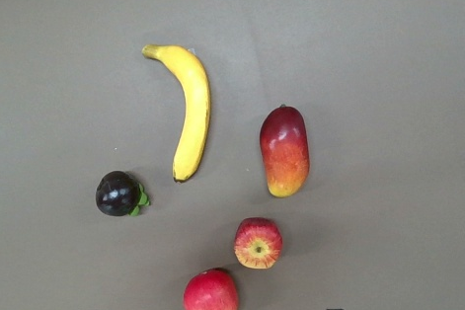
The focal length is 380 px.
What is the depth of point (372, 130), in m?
0.54
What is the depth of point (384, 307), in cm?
58.3
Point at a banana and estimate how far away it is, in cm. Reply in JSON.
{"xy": [180, 61], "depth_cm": 50.6}
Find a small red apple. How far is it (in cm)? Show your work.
Position in the image: (259, 239)
Edges: (258, 217), (258, 268)
Apparent size = 268 − 217 = 51 px
Physical size ≈ 6.7 cm
Depth = focal length × physical size / apparent size = 380 × 6.7 / 51 = 49.9 cm
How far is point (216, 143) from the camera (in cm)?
55.1
